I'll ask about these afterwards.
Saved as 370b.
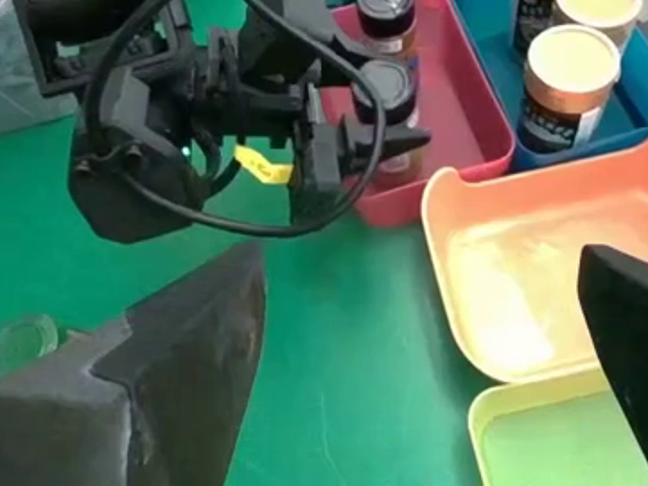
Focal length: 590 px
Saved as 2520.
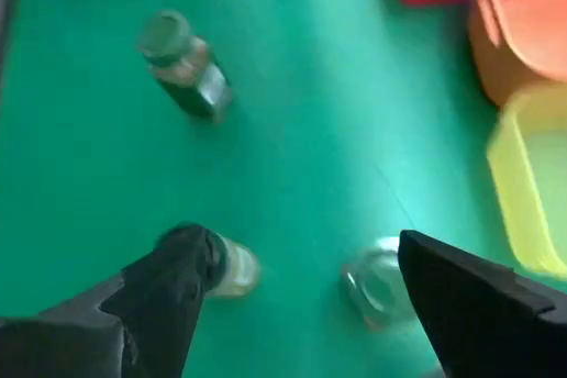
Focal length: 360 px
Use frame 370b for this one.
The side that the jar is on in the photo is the right.
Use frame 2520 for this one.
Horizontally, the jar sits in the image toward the left.
